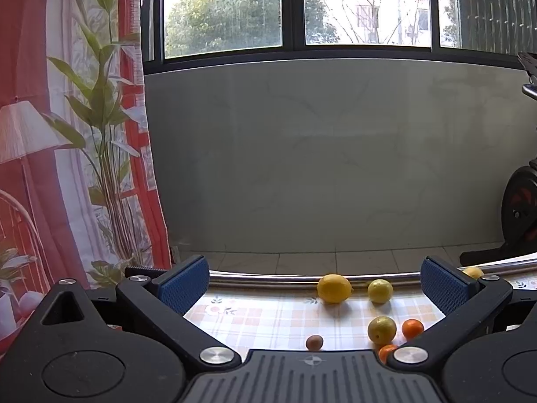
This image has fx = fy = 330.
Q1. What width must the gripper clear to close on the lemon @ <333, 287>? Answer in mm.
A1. 57

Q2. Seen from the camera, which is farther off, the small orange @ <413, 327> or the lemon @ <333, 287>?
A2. lemon

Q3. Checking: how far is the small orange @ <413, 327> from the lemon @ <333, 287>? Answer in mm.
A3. 165

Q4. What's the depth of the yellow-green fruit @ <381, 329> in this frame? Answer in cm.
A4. 46.6

